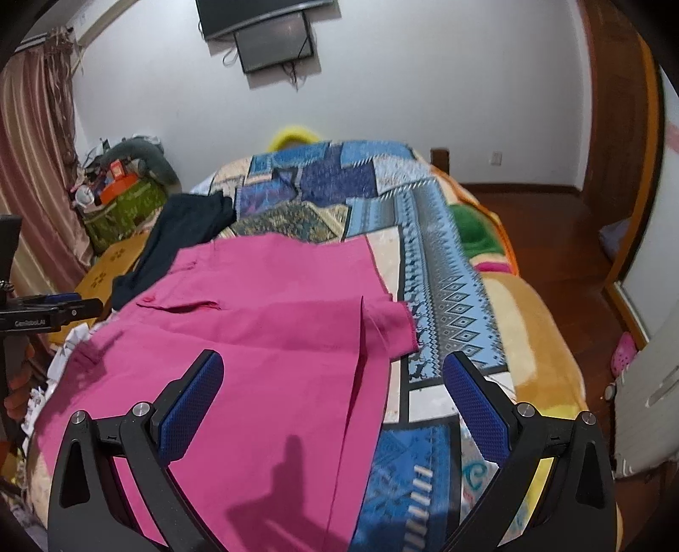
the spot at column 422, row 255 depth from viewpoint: 0.333 metres
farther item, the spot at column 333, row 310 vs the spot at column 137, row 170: the spot at column 137, row 170
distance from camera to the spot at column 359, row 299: 0.213 metres
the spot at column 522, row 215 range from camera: 1.288 metres
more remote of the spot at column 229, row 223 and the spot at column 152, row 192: the spot at column 152, row 192
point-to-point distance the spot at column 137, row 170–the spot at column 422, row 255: 1.808 metres
